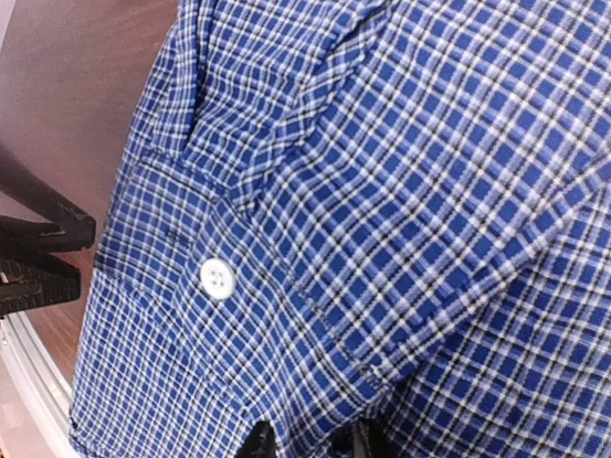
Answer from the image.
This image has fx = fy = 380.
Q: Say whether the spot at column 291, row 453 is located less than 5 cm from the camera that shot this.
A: no
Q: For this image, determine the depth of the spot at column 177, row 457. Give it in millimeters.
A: about 135 mm
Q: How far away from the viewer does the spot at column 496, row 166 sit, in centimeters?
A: about 7 cm
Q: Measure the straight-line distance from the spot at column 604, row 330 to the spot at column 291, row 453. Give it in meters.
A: about 0.09 m
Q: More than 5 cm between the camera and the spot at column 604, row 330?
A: yes
